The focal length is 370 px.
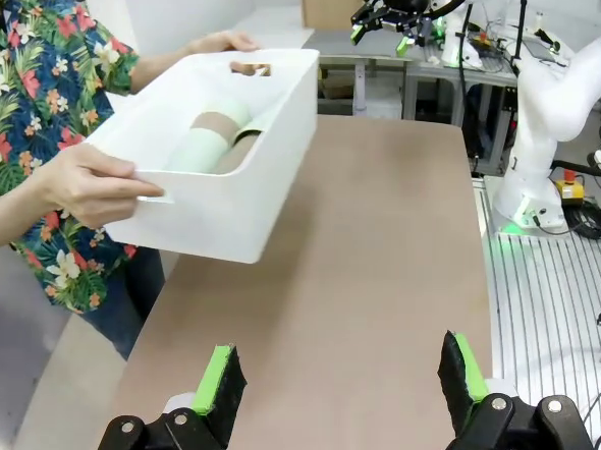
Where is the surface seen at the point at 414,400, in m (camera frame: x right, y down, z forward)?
(0.167, 0.257, 0.483)

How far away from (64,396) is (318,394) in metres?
1.535

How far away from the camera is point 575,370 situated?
0.586 metres

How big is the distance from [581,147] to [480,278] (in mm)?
2818

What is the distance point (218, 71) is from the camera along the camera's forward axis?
643 millimetres

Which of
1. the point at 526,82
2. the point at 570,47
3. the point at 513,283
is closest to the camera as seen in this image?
the point at 526,82

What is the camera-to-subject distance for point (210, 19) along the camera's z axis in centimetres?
238.6

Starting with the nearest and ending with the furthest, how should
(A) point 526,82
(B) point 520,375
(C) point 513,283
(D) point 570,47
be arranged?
(B) point 520,375 → (A) point 526,82 → (C) point 513,283 → (D) point 570,47

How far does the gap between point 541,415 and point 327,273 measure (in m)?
0.594

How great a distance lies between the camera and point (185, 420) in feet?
0.304

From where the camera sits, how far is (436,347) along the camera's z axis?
540mm

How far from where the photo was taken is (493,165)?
214.9 cm

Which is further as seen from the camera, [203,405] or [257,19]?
[257,19]

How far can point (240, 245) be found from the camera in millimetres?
434

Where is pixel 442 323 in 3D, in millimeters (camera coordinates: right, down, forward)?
(237, 162, 569)

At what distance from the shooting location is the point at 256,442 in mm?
459

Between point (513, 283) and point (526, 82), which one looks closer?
point (526, 82)

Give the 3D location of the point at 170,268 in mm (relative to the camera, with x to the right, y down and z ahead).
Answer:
(-691, 227, 1875)

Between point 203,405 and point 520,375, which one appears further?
point 520,375

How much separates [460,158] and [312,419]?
72.8 cm

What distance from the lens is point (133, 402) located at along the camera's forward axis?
50.8 centimetres

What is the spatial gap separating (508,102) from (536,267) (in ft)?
4.556

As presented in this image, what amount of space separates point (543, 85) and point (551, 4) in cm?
286.2
